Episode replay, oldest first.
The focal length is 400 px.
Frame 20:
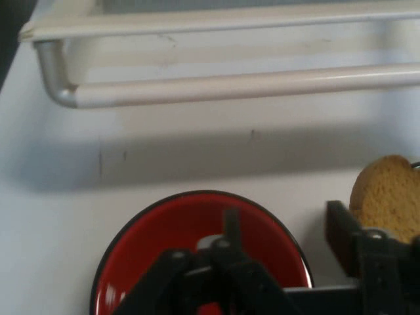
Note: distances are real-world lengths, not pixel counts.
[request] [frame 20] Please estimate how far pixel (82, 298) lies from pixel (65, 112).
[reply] About 20.2 cm.
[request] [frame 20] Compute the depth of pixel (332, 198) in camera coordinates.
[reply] About 38.1 cm.
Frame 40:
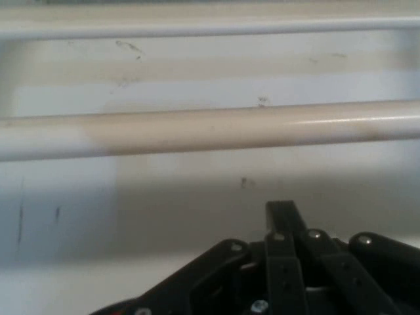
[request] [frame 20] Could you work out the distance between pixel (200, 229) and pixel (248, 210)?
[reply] About 4.4 cm.
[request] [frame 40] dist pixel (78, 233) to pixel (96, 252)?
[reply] About 1.9 cm.
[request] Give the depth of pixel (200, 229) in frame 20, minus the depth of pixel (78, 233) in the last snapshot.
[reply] 5.3 cm.
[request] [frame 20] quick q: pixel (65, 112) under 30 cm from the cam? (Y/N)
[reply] N.
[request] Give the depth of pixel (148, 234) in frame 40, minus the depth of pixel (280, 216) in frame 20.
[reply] -9.9 cm.
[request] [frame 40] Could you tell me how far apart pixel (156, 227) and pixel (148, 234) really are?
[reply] About 0.8 cm.
